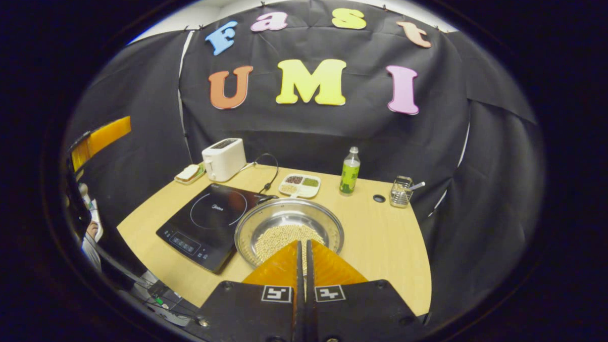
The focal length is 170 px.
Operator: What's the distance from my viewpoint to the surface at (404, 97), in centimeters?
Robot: 64.3
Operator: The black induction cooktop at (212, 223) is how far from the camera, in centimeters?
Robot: 39.4
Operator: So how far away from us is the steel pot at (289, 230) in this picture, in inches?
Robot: 18.4
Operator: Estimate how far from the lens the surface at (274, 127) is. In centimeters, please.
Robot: 85.6
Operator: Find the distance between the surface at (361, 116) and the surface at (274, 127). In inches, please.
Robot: 18.2
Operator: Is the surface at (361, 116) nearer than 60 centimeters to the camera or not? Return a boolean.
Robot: false
